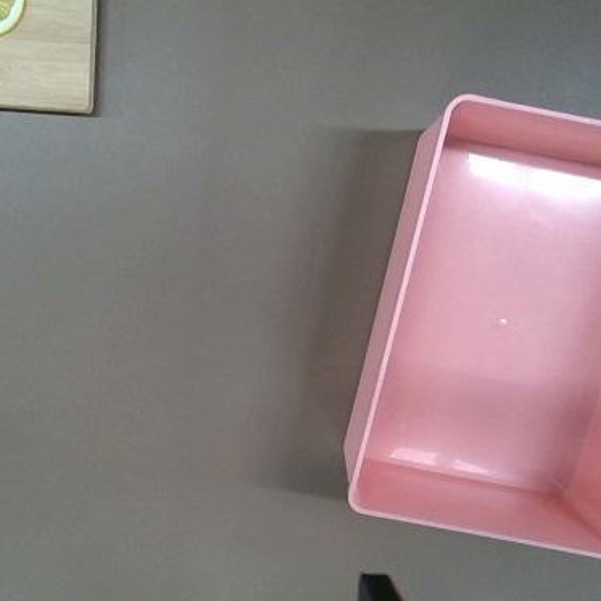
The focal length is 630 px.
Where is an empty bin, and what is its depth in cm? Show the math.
Location: (387, 340)
Opposite edges: (507, 538), (588, 118)
Span in the image = √((588 − 507)² + (538 − 118)²) = 428 px
Physical span ≈ 32.5 cm
Depth = focal length × physical span ÷ span in the image = 630 × 32.5 ÷ 428 = 47.8 cm
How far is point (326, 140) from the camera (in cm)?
53.2
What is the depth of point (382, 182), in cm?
53.7
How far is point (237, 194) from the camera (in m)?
0.545
